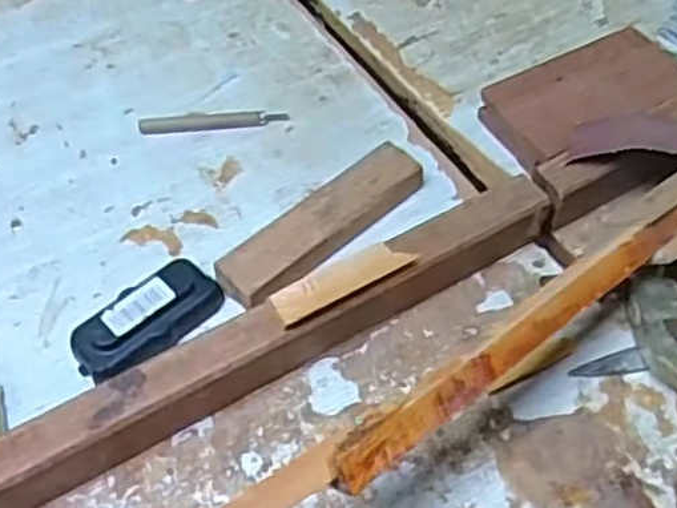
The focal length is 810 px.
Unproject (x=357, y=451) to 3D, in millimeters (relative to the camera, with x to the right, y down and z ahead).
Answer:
(9, 101, 412)

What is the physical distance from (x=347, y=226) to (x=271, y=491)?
261 millimetres

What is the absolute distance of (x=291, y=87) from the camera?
29.09 inches

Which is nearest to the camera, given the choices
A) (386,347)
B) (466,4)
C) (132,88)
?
(386,347)

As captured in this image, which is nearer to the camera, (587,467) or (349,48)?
(587,467)

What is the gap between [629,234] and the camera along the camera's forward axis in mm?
540

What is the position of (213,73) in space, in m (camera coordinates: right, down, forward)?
(-0.117, -0.168, 0.752)

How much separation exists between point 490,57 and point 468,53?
0.069 feet

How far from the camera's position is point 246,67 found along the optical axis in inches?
29.86

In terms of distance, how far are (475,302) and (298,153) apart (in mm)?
205

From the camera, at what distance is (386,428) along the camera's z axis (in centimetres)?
42.5

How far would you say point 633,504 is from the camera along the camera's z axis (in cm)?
50.4

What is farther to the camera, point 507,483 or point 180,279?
point 180,279

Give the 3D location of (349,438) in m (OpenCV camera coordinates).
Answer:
(0.005, 0.094, 0.413)

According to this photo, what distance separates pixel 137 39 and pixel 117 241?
25.5 centimetres

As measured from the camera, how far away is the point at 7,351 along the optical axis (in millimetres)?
570

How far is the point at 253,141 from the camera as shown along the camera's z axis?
69.5cm

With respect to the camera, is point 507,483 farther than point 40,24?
No

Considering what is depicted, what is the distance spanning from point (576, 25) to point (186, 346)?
1.718 ft

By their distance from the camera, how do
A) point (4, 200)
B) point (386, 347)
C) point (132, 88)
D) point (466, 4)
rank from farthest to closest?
point (466, 4), point (132, 88), point (4, 200), point (386, 347)

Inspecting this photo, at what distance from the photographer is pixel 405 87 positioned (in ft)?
2.440

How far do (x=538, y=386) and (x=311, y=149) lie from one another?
0.277m

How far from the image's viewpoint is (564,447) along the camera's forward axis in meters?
0.525
